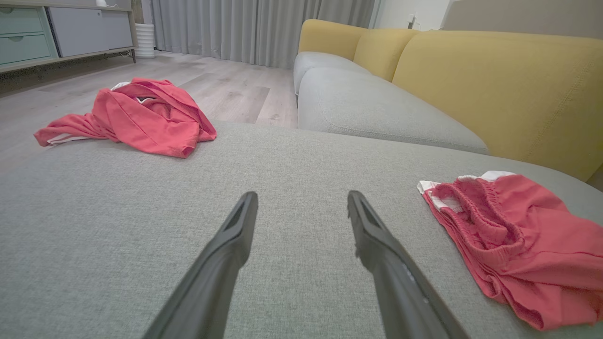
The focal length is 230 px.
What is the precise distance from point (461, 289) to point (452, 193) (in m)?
0.113

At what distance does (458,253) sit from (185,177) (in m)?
0.298

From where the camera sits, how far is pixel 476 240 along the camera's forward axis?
22.3 cm

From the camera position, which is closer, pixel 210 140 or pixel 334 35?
pixel 210 140

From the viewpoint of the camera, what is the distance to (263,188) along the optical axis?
0.857 ft

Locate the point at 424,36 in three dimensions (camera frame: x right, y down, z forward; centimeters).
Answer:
(69.5, -81.2, 126.8)

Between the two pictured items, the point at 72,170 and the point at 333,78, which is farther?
the point at 333,78

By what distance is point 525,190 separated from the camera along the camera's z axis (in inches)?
10.03

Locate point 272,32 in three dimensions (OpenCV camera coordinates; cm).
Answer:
(-41.4, -208.7, 321.3)

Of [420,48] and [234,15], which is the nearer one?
[420,48]

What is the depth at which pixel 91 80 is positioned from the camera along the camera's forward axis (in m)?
1.693

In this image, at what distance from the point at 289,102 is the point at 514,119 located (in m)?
1.558

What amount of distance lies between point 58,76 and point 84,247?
2449 millimetres

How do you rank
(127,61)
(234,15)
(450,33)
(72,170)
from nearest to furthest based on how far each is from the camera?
(72,170), (450,33), (127,61), (234,15)

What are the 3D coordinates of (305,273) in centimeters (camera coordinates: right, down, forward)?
(0.3, 7.6, 18.5)

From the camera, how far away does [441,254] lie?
218 millimetres

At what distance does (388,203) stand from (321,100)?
632 mm

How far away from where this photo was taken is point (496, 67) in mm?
755

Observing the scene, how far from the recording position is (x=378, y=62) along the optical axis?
5.891 ft

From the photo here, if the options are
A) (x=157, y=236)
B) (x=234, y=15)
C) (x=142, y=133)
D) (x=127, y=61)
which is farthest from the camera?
(x=234, y=15)

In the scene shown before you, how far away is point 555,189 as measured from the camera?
385 millimetres

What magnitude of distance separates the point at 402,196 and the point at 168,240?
0.834ft

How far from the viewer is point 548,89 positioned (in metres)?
0.586
